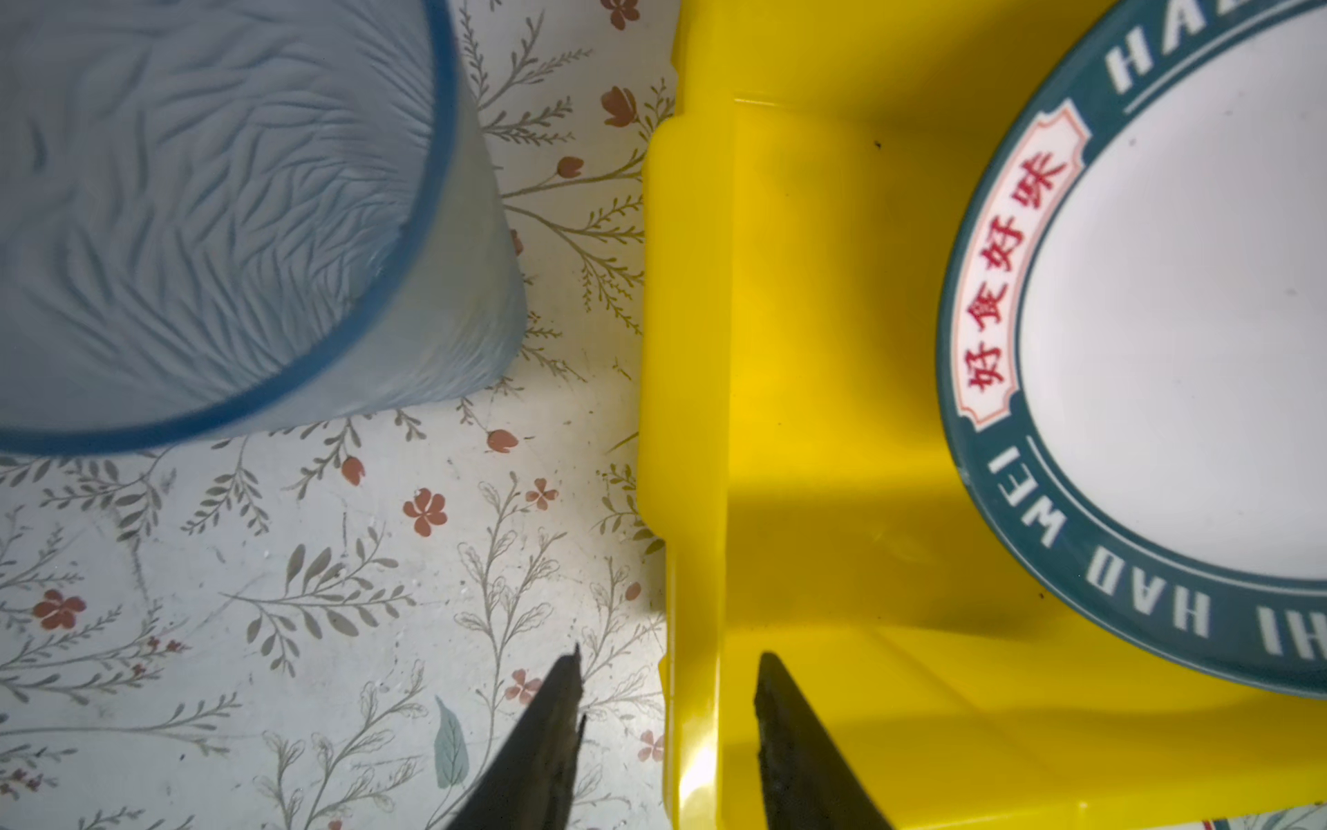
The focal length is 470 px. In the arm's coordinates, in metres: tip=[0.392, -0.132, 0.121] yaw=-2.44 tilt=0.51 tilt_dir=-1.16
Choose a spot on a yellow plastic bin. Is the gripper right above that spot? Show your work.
Yellow plastic bin: at (873, 548)
Spot straight below the gripper: (620, 547)
Offset right in the picture ≈ 0.112 m
Offset up in the picture ≈ -0.003 m
Picture right, in the arm's axes = (cos(yaw), sin(yaw)) = (cos(-2.44), sin(-2.44)) = (-0.764, -0.645)
Picture up, in the arm's axes = (-sin(yaw), cos(yaw)) = (0.645, -0.764)
Move = offset right × picture right + offset up × picture up = 0.112 × (-0.764, -0.645) + (-0.003) × (0.645, -0.764) = (-0.088, -0.070) m
Target = tip + move = (0.392, -0.132) + (-0.088, -0.070) = (0.304, -0.202) m
Distance to move = √((-0.088)² + (-0.070)²) = 0.112 m
Lined up (within 0.02 m)? 0.112 ≥ 0.02, so no
